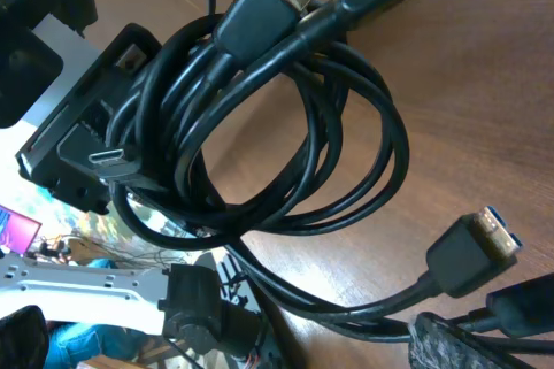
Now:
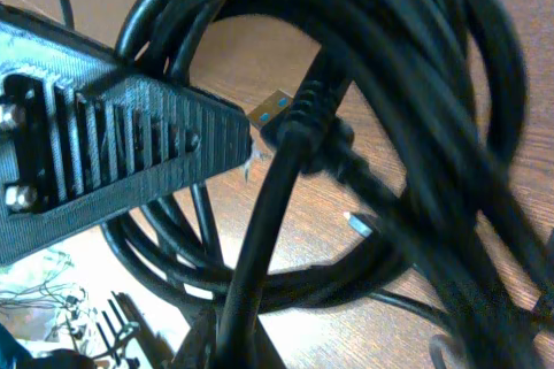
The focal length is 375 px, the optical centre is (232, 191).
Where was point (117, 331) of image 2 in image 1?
[232, 277]
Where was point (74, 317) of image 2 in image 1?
hidden
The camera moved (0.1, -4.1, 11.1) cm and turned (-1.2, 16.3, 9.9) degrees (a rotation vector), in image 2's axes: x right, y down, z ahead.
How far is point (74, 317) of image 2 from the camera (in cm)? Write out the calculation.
Same point in image 1: hidden, so can't triangulate
Depth by eye ≈ 223.7 cm
